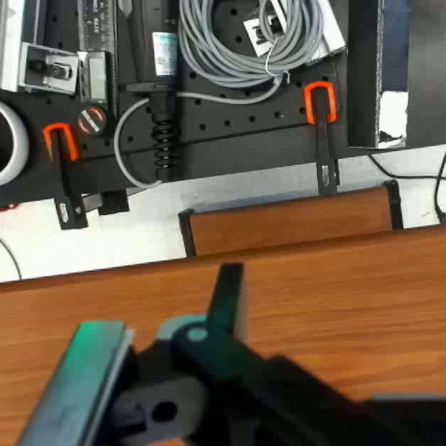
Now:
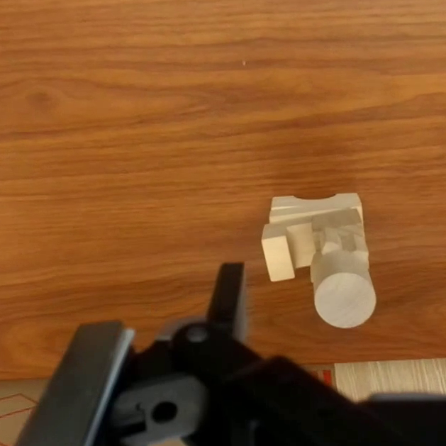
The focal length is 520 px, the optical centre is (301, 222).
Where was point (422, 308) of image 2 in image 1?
out of view
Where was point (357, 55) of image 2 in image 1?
[356, 344]
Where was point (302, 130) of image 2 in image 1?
hidden
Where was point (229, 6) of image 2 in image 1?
[273, 320]
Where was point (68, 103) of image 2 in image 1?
hidden
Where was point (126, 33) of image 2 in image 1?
hidden
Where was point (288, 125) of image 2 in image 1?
hidden
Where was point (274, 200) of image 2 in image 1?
hidden
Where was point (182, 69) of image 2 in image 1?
hidden
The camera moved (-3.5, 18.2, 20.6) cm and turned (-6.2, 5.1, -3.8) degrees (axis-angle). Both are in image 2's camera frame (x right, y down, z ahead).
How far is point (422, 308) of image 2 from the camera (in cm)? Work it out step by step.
Same point in image 1: out of view, so can't triangulate
Depth ≈ 40.5 cm
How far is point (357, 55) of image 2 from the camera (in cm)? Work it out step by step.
Same point in image 1: (356, 344)
Lens distortion: small
Without the rotation = (356, 344) rotated by (6.2, -5.1, 3.8) degrees = (303, 287)
Parallax in y = 287 − 55 = 232 px
Pixels from centre = 287 − 222 = 65 px
Depth = (focal length × move down − pixels from centre × move ahead) ÷ parallax = (520 × 18.2 − 65 × 20.6) ÷ 232 = (9464 − 1339) ÷ 232 = 8125 ÷ 232 = 35.0 cm
